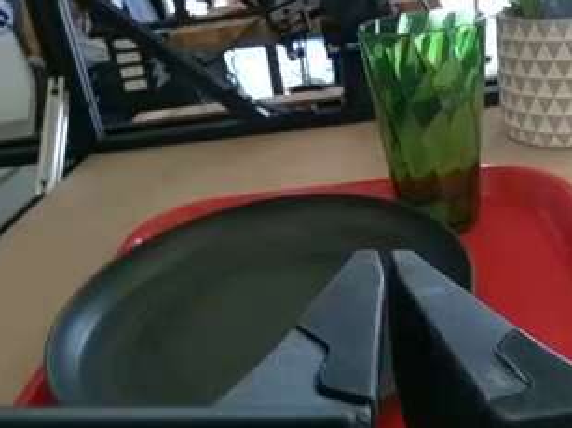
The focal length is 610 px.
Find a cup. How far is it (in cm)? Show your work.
Position in the image: (422, 45)
Endpoints: (379, 120), (481, 120)
Size in the image = 481 − 379 = 102 px
Physical size ≈ 7.5 cm
Depth = focal length × physical size ÷ size in the image = 610 × 7.5 ÷ 102 = 44.9 cm
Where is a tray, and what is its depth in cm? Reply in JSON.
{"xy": [561, 280], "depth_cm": 38.4}
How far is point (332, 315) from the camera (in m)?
0.079
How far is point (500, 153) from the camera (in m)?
0.610
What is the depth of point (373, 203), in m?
0.468
